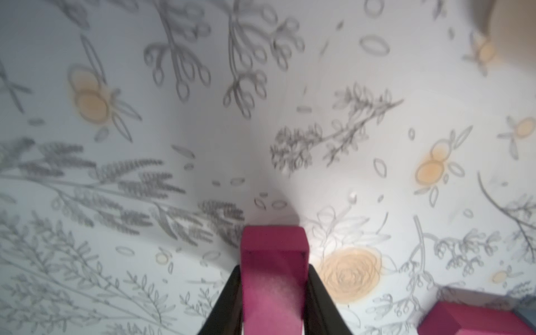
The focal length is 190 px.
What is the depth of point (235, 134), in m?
0.07
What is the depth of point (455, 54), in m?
0.07
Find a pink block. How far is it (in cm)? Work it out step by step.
Location: (274, 247)
Edges: (241, 280), (306, 280)
Apparent span = 306 - 241 = 65 px
Real span ≈ 2.7 cm
Distance from the camera = focal length × real span / apparent span = 190 × 2.7 / 65 = 7.9 cm
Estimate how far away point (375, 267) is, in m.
0.10
